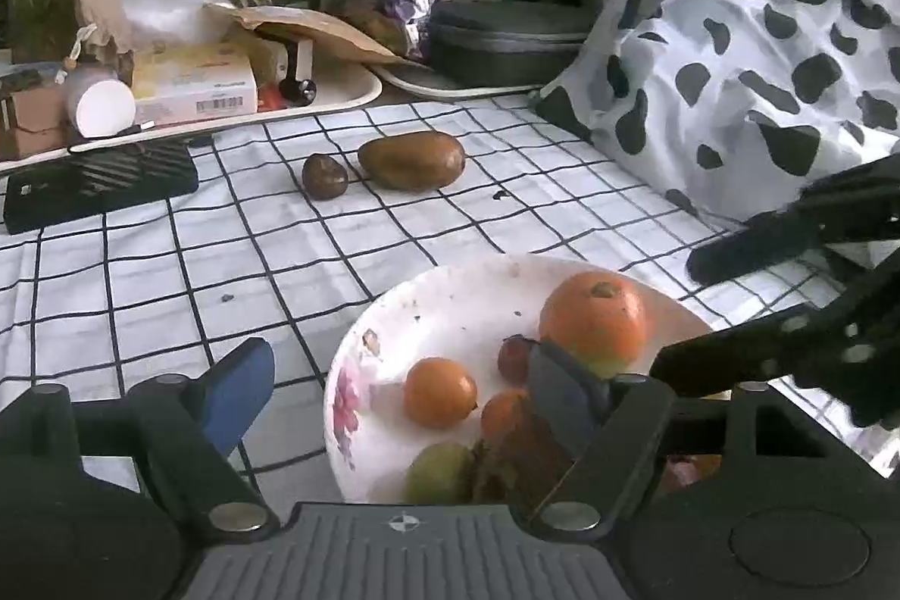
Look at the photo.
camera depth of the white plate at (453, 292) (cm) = 28
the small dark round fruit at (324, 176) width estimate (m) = 0.03
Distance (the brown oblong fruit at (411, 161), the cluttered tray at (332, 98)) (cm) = 16
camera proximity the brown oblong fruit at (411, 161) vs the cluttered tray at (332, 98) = brown oblong fruit
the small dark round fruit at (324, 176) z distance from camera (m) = 0.38
